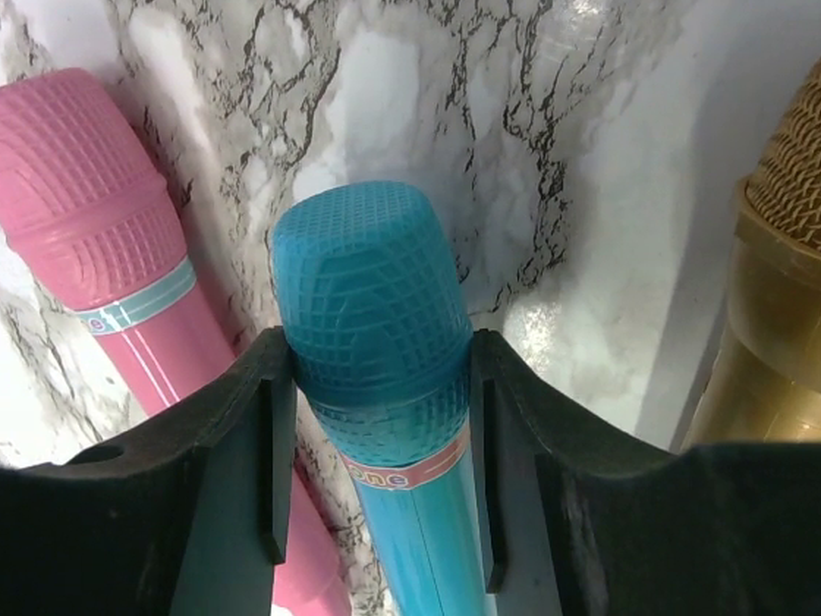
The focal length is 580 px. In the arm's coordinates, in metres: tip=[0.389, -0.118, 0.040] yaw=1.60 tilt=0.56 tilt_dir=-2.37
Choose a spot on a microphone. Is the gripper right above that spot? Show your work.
Microphone: at (368, 292)
Spot straight below the gripper: (389, 346)
Gap right in the picture ~ 0.008 m (measured parallel to the ground, though from here the point appears left of the landing spot)
Gap up in the picture ~ 0.029 m
Picture right, in the arm's axes = (cos(yaw), sin(yaw)) = (cos(1.60), sin(1.60)) = (-0.029, 1.000)
Picture up, in the arm's axes = (-sin(yaw), cos(yaw)) = (-1.000, -0.029)
Move = gap right * picture right + gap up * picture up = 0.008 * (-0.029, 1.000) + 0.029 * (-1.000, -0.029) = (-0.029, 0.007) m
New position = tip + move = (0.389, -0.118) + (-0.029, 0.007) = (0.360, -0.111) m
Length of the move = sqrt((-0.029)**2 + 0.007**2) = 0.030 m
Lined up (within 0.02 m)? 0.030 >= 0.02, so no
